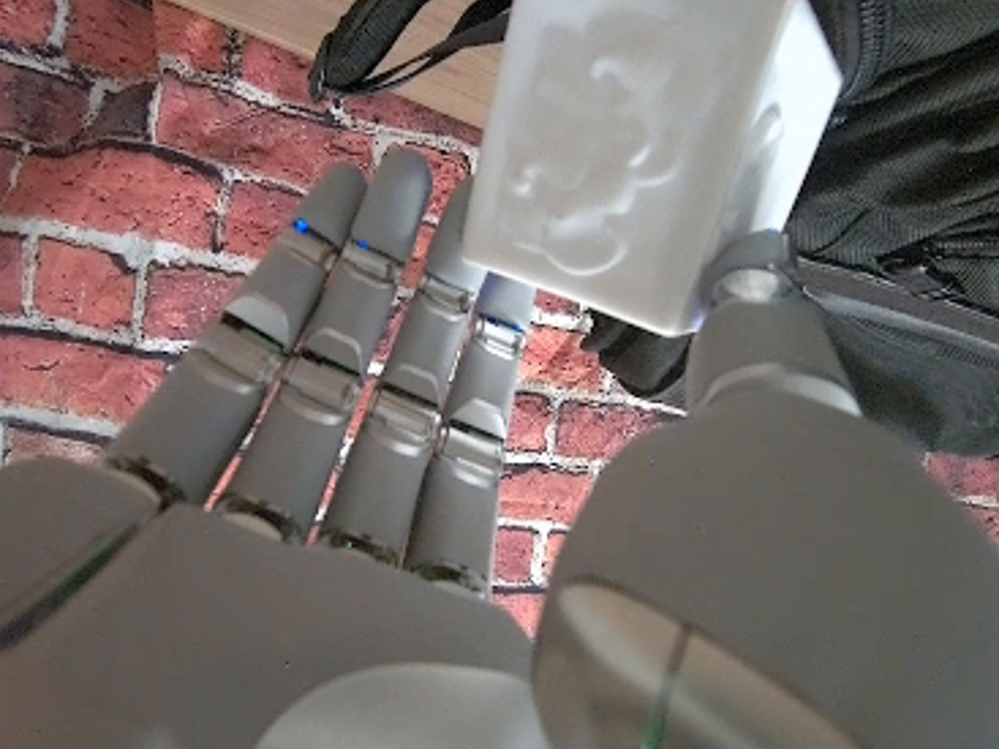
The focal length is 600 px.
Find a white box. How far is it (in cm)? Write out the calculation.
Location: (657, 123)
Edge pixels: (491, 105), (803, 172)
Size in the image = sqrt((803 - 491)**2 + (172 - 105)**2) = 319 px
Physical size ~ 5.6 cm
Depth = focal length * physical size / size in the image = 600 * 5.6 / 319 = 10.5 cm
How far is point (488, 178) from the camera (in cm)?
11.8
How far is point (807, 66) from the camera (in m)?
0.10
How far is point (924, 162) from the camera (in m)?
0.16
